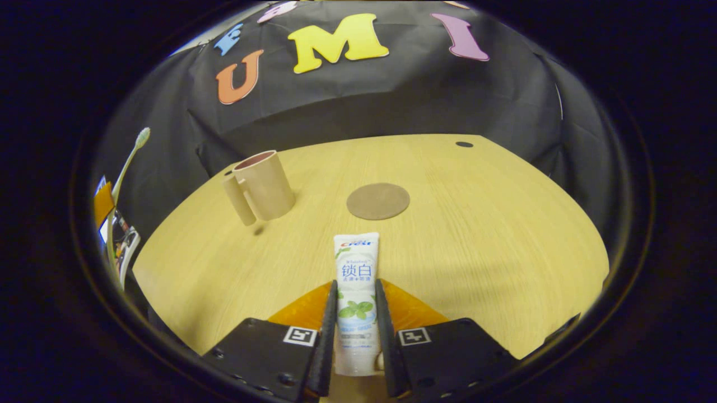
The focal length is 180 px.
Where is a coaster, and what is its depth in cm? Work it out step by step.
Position in the image: (377, 202)
Opposite edges: (347, 201), (409, 201)
Apparent size = 409 - 347 = 62 px
True size: about 9.2 cm
Distance = focal length * true size / apparent size = 180 * 9.2 / 62 = 26.7 cm
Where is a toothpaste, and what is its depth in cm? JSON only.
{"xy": [354, 318], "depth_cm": 10.6}
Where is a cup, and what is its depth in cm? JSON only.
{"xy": [260, 193], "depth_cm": 22.7}
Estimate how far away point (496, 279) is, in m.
0.125
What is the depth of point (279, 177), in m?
0.243
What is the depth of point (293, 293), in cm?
15.1
